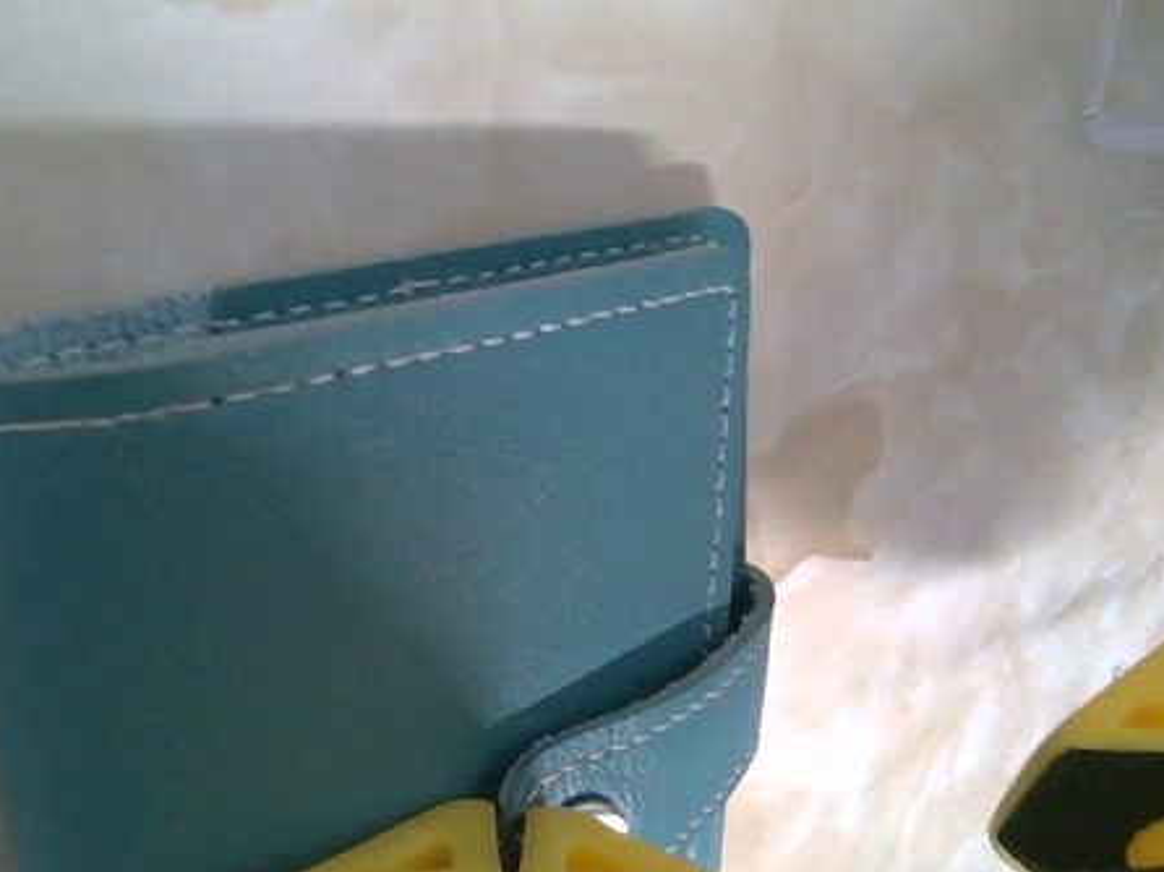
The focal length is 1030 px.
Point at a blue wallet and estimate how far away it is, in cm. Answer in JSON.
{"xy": [319, 557], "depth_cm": 7.6}
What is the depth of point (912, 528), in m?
0.162
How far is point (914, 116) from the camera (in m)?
0.132
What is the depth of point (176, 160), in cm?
7.6
